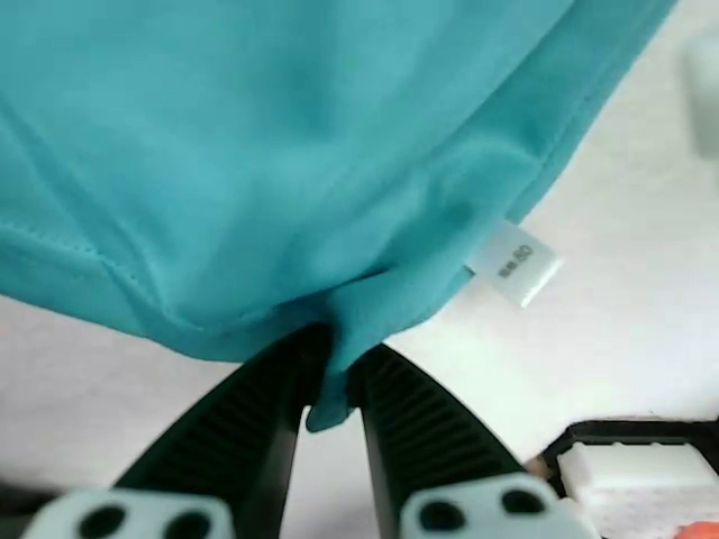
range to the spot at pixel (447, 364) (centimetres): 16
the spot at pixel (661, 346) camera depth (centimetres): 16
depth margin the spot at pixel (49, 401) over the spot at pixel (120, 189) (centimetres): 3
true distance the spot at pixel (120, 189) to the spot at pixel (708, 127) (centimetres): 14
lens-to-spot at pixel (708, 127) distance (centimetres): 12
